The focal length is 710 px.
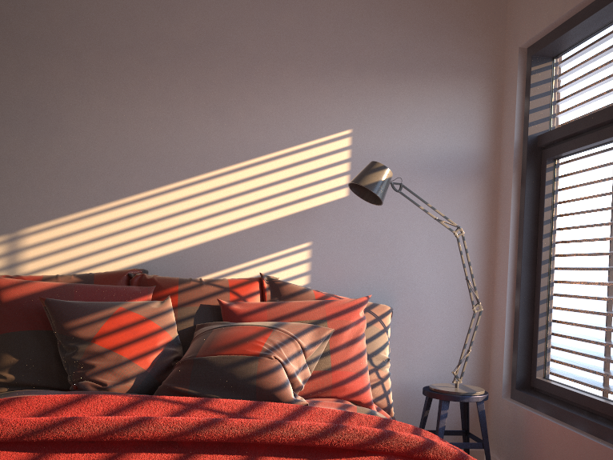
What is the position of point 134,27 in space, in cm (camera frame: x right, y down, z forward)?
(-92, -108, 389)

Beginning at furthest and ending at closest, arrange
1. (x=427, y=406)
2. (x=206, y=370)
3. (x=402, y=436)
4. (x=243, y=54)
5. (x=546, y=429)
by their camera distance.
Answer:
(x=243, y=54) > (x=427, y=406) > (x=546, y=429) > (x=206, y=370) > (x=402, y=436)

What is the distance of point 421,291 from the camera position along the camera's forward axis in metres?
4.01

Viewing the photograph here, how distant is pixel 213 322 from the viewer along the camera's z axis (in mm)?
3421

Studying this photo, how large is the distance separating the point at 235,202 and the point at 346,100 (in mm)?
846

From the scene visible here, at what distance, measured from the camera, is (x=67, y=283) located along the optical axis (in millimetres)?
3317

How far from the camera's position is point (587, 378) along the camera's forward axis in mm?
3297

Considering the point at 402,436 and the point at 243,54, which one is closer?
the point at 402,436

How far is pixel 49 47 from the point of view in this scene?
3826 mm

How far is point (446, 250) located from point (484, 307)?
0.40 metres

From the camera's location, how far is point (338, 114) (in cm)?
400

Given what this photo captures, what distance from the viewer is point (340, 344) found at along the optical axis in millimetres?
3202

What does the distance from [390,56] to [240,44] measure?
84 centimetres

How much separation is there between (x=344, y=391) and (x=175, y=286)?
41.0 inches

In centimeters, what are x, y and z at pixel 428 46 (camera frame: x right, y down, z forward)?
(70, -105, 408)

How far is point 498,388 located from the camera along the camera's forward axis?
3.89 m

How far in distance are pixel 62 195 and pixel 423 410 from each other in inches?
87.6

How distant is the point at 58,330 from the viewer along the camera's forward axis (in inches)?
118

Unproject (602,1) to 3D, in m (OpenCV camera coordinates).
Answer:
(1.32, -1.02, 3.19)

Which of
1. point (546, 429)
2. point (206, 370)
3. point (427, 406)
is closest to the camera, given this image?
point (206, 370)

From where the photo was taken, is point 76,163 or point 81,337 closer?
point 81,337

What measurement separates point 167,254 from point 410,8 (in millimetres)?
1948
